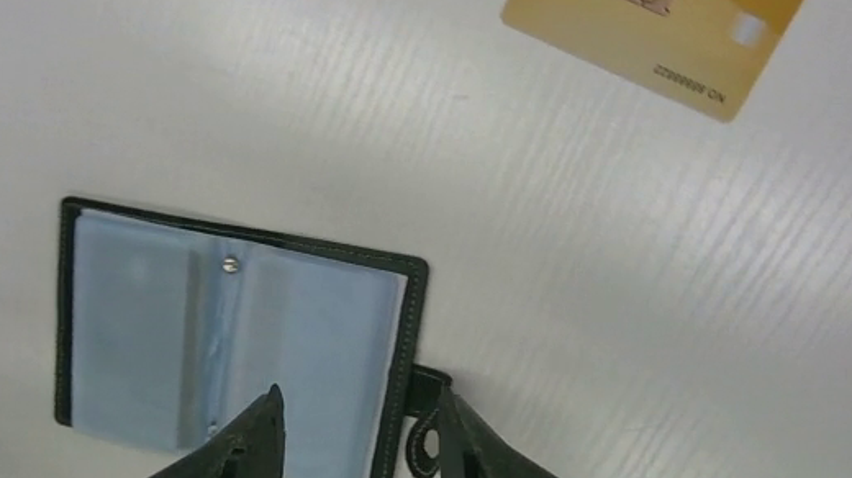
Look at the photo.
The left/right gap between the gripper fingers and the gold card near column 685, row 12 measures 0.105 meters to the right.
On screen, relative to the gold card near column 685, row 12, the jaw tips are lower.
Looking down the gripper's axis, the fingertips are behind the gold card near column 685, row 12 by 0.132 meters.
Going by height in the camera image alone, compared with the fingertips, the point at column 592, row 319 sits higher.
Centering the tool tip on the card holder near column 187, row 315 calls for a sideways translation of 0.074 meters to the left.
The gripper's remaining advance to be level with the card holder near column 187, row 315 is 0.091 meters.
